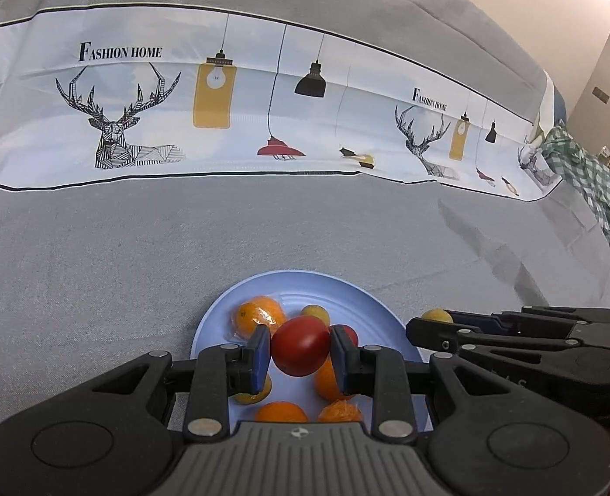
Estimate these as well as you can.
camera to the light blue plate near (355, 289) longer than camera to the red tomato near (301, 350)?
Yep.
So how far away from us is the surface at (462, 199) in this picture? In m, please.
Approx. 0.620m.
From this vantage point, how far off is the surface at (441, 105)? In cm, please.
Approx. 66.3cm.
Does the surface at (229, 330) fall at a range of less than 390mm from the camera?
Yep.
